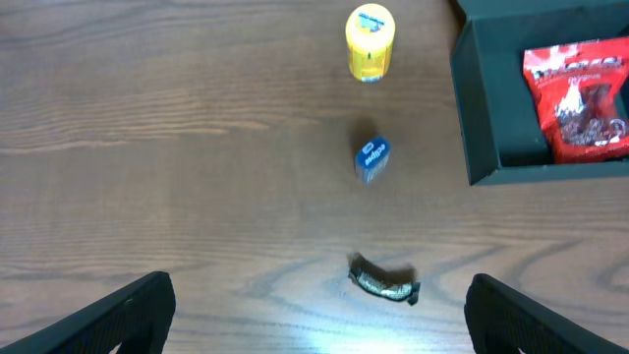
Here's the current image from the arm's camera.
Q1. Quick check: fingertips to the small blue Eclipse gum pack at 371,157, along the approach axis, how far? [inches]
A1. 9.6

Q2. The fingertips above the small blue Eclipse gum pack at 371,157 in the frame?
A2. no

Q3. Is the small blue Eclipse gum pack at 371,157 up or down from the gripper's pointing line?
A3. down

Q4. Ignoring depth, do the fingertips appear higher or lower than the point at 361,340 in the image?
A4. higher

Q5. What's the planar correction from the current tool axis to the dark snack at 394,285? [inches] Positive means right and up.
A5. [3.4, -7.6]

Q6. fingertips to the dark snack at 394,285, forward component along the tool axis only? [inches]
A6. 7.7

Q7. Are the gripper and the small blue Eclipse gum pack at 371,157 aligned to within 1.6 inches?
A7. no

